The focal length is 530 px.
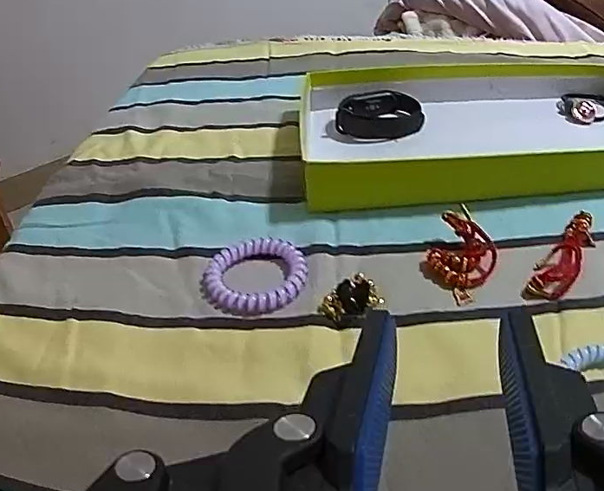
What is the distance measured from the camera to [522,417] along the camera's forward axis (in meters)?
0.08

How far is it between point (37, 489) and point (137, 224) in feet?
0.58

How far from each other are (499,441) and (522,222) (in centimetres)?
14.8

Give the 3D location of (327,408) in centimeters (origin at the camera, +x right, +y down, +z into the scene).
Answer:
(0.3, 2.8, 9.0)

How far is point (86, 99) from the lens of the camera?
129.9cm

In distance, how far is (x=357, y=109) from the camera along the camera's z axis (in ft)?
1.31

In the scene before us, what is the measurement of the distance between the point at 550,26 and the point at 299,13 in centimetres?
91.7

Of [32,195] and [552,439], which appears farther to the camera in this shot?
[32,195]

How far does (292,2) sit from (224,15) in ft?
0.66

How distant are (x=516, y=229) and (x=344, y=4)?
1.34m

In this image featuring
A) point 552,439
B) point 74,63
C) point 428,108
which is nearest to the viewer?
point 552,439

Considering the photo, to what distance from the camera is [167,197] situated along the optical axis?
343mm

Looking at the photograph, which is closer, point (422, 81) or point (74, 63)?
point (422, 81)

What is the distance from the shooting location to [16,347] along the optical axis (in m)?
0.25

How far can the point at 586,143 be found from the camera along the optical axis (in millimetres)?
353

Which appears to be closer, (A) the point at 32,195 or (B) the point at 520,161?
(B) the point at 520,161

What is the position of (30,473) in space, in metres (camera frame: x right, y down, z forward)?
(-0.124, 0.098, 0.196)

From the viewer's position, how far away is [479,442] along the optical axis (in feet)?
0.63

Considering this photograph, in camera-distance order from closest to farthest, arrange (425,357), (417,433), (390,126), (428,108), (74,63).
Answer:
(417,433) → (425,357) → (390,126) → (428,108) → (74,63)

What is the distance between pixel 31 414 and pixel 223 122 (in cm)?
28.1

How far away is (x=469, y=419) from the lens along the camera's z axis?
0.659ft

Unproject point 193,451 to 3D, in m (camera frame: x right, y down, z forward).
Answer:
(-0.047, 0.083, 0.203)

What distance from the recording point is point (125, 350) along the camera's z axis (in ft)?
0.81
